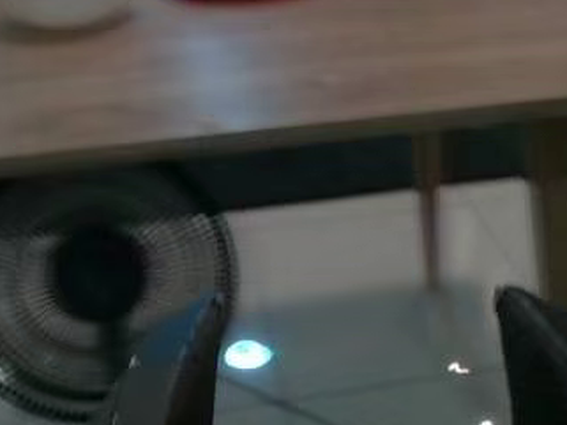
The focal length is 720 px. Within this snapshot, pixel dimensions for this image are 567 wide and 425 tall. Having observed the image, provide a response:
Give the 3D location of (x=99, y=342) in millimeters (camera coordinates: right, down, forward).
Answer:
(-212, 151, 839)

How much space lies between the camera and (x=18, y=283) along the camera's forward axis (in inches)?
31.87

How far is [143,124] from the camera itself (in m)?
0.57

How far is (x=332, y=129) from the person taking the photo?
55.6 cm

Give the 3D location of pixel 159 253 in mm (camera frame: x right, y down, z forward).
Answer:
(-143, 47, 844)

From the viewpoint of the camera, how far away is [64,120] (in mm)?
590

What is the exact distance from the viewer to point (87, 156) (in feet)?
1.77

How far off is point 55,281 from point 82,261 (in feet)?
0.12

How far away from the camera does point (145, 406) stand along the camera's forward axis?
7.8 centimetres

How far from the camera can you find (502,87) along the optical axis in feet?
1.93

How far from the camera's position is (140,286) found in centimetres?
84.7

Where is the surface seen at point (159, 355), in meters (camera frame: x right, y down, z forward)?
(-0.015, 0.017, 0.085)

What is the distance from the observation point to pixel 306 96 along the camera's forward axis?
598 mm

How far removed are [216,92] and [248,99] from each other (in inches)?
1.30

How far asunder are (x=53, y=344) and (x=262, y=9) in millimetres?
445

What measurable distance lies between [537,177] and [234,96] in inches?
12.40
